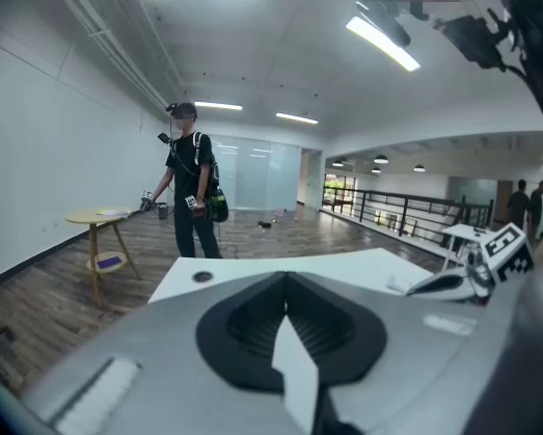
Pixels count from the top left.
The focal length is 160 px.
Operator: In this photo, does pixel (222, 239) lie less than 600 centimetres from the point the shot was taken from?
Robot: Yes.
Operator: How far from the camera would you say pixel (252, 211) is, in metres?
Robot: 4.754 metres.
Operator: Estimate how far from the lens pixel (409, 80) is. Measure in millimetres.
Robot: 1775 millimetres.
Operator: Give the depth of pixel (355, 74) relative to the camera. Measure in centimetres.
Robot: 227.9 centimetres.
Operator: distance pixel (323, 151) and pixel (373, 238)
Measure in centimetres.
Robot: 354.4 centimetres.
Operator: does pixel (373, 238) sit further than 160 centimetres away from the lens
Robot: Yes.
